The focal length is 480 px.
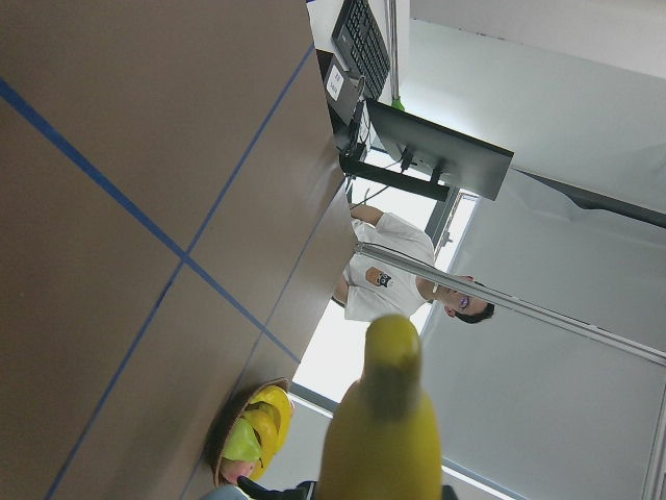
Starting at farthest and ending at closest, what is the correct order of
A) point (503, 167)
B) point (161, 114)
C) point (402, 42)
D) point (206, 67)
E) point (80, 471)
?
point (402, 42), point (503, 167), point (80, 471), point (206, 67), point (161, 114)

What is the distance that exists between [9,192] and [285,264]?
635mm

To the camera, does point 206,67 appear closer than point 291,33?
Yes

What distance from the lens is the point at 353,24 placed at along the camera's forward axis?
1108 mm

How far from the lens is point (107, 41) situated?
16.39 inches

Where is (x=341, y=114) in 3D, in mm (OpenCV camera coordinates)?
(20, -314, 1100)

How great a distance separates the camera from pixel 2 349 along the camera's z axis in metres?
0.429

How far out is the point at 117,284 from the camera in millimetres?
539

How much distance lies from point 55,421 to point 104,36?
0.400 meters

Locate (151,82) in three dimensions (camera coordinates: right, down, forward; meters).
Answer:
(-0.181, -0.168, 0.480)

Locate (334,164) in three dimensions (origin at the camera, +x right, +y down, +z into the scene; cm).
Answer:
(0.3, -19.2, 105.2)

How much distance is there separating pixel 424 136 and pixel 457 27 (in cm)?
140.0

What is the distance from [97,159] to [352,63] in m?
0.866

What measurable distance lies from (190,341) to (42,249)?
34.0 cm

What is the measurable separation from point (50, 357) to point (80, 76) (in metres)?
0.276

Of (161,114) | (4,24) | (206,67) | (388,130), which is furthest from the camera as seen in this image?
(388,130)

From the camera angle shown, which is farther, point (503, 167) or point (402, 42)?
point (402, 42)

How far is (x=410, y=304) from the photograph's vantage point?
2154 millimetres

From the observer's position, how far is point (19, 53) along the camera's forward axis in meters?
0.351

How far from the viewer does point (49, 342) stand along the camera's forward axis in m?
0.477

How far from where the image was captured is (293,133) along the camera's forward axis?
0.815m

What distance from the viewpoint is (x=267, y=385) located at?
1.036 meters

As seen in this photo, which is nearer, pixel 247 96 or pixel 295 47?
pixel 247 96
